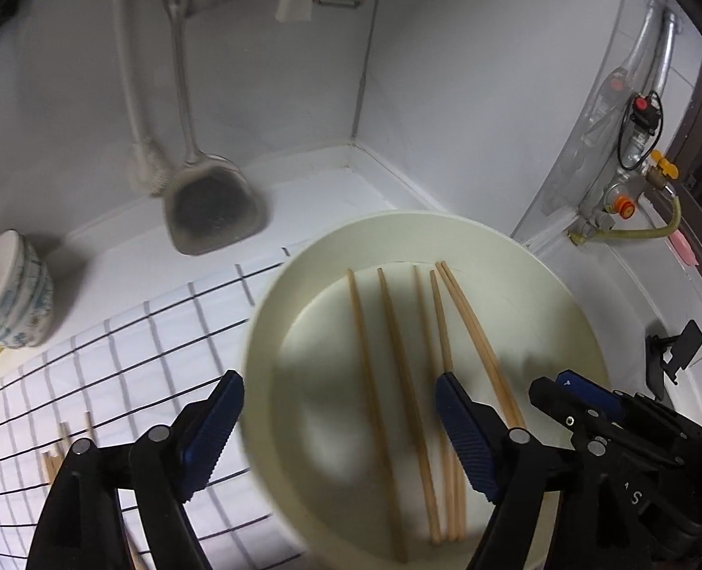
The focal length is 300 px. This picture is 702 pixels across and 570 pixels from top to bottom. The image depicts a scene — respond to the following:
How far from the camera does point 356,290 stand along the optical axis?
25.7cm

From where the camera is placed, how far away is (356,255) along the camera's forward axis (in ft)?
0.831

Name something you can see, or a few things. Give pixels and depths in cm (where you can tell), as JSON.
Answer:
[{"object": "large cream basin", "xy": [553, 312], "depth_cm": 24.0}, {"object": "metal spatula", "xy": [214, 211], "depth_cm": 25.8}, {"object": "white grid-patterned mat", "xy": [112, 341], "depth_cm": 20.2}, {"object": "gas valve", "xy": [625, 206]}]

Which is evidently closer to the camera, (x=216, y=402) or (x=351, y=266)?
(x=216, y=402)

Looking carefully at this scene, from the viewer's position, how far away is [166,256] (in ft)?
0.933

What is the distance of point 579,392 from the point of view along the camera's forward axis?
0.472ft

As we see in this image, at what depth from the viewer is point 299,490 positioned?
0.156 m

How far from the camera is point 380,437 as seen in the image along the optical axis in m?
0.188

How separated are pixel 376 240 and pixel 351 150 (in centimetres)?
21.8

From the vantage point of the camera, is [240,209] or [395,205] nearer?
[240,209]

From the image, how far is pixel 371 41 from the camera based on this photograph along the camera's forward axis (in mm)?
284

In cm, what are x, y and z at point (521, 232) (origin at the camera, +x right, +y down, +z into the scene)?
(17.6, -5.5, 26.7)

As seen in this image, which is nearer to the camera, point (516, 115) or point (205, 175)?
point (516, 115)

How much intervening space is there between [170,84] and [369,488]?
0.388 m

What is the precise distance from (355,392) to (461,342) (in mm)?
104

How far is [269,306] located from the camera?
0.183 m

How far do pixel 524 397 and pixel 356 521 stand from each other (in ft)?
0.570

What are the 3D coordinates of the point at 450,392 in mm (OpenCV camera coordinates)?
(35, 37, 96)
